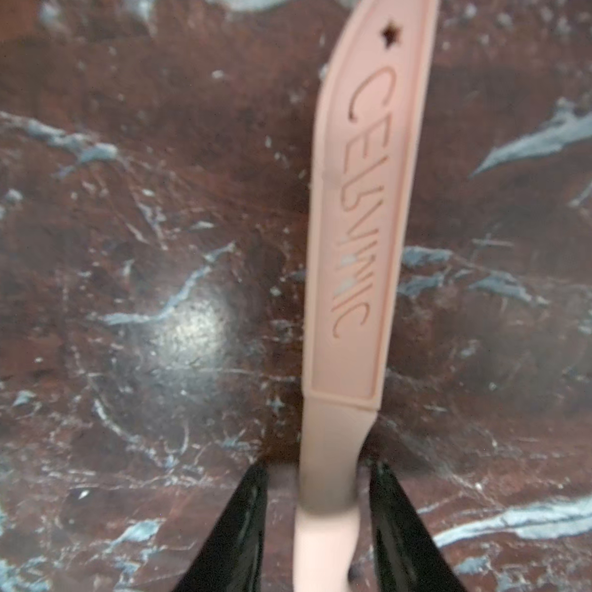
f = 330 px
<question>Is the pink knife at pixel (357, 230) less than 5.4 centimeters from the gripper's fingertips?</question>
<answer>no</answer>
